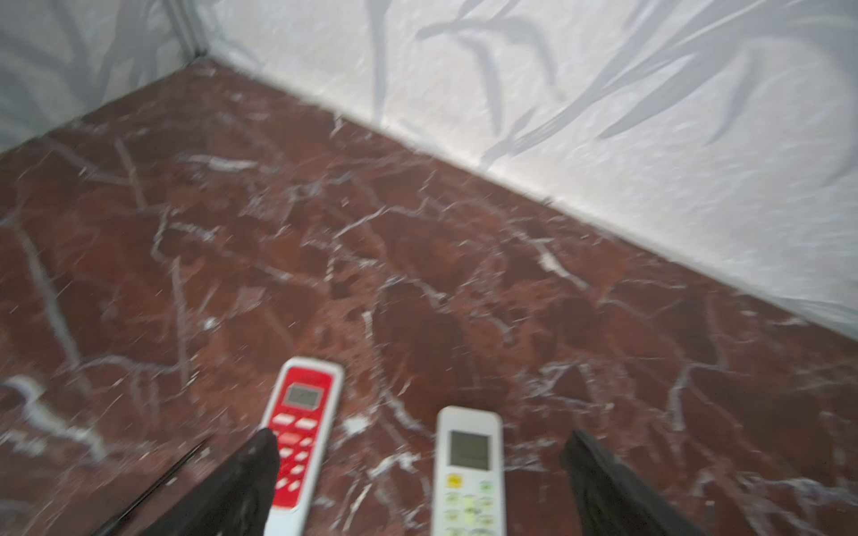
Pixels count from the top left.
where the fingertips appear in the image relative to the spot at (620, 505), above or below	Above.
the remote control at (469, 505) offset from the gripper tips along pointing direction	2.8 inches.
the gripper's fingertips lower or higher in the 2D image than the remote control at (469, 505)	Higher.
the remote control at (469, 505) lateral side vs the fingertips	Right.
